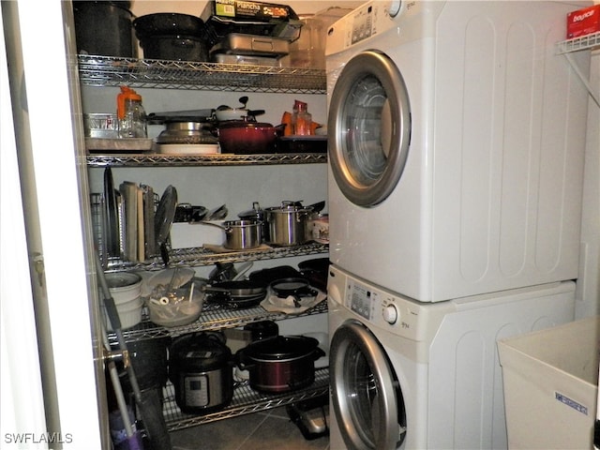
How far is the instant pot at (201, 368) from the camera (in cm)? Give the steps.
Edges: (202, 332), (202, 414)
Physical size ≈ 37.2 cm
Size in pixels = 414 - 332 = 82 px
Focal length ≈ 450 px
Distance = focal length · physical size / size in pixels = 450 · 37.2 / 82 = 204.1 cm
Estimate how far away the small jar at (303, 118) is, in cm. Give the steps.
Edges: (301, 100), (301, 136)
Physical size ≈ 17.7 cm
Size in pixels = 136 - 100 = 36 px
Distance = focal length · physical size / size in pixels = 450 · 17.7 / 36 = 221.2 cm
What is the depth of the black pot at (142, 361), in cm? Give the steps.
Edges: (145, 338), (144, 389)
Physical size ≈ 22.9 cm
Size in pixels = √((145 - 144)² + (389 - 338)²) = 51 px
Distance = focal length · physical size / size in pixels = 450 · 22.9 / 51 = 202.1 cm
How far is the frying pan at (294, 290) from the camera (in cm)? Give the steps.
Edges: (272, 282), (313, 301)
Physical size ≈ 22.3 cm
Size in pixels = √((313 - 272)² + (301 - 282)²) = 45 px
Distance = focal length · physical size / size in pixels = 450 · 22.3 / 45 = 223.0 cm
